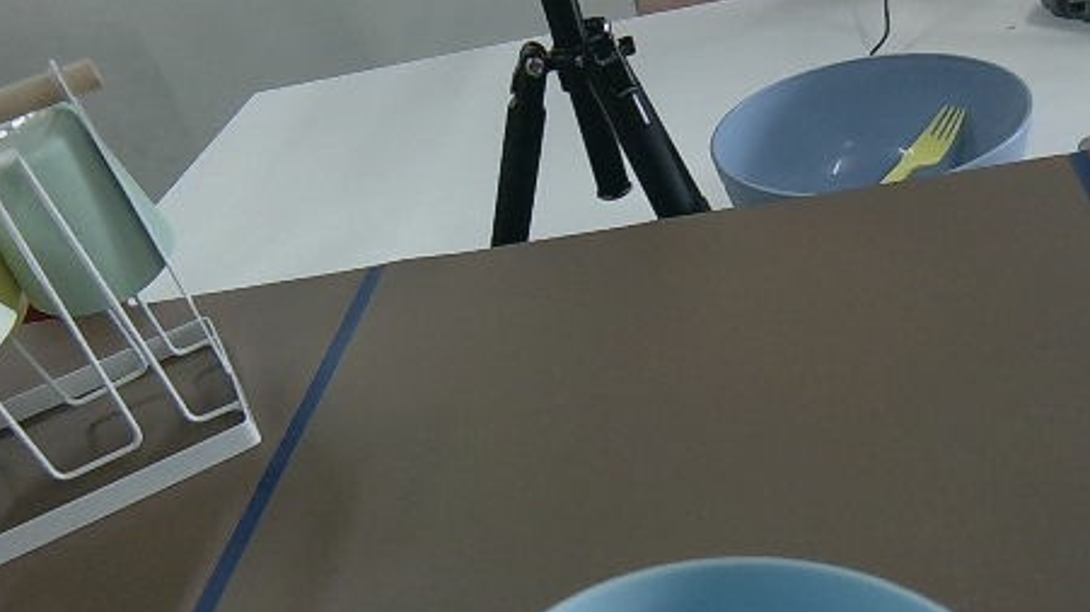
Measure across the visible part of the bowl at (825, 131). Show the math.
Physical span ≈ 19.4 cm
Edge pixels: (712, 146), (1030, 97)
Span in pixels = sqrt((1030 - 712)^2 + (146 - 97)^2) = 322 px
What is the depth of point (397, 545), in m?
0.461
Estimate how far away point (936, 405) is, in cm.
45.8
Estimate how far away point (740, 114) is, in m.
0.737
